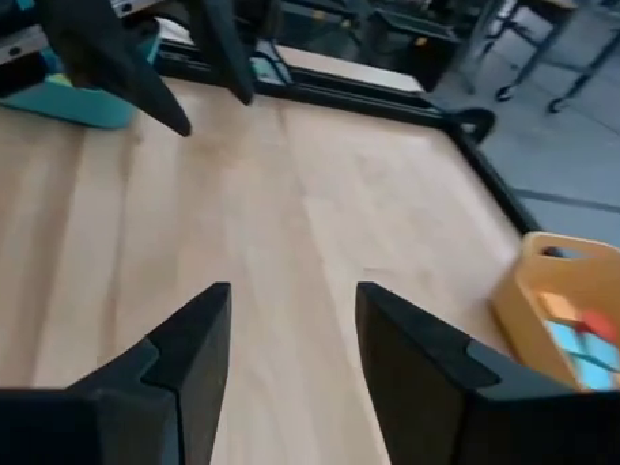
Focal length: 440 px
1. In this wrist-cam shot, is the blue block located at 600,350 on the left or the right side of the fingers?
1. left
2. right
2
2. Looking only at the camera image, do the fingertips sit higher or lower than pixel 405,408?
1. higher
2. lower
1
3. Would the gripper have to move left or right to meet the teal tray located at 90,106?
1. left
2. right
1
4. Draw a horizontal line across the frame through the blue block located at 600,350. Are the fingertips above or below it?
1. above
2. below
1
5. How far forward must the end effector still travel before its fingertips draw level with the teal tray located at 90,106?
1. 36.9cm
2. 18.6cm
1
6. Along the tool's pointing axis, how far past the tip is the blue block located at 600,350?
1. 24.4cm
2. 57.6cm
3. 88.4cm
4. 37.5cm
1
